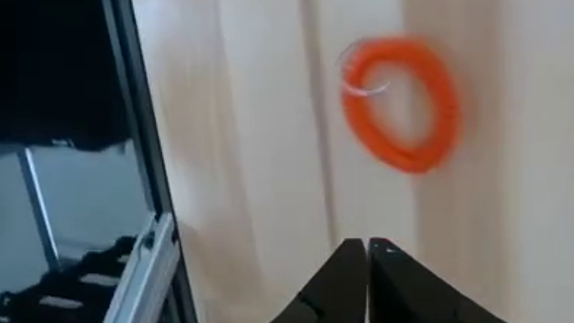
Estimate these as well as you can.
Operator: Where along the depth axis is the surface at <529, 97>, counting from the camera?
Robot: 16.9cm
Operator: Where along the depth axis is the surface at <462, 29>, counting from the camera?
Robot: 17.4cm
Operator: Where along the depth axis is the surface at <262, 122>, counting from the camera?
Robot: 22.9cm
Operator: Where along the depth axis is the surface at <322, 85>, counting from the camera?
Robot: 20.9cm
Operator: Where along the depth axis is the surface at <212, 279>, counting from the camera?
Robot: 27.5cm
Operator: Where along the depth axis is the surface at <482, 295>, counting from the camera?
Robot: 19.7cm
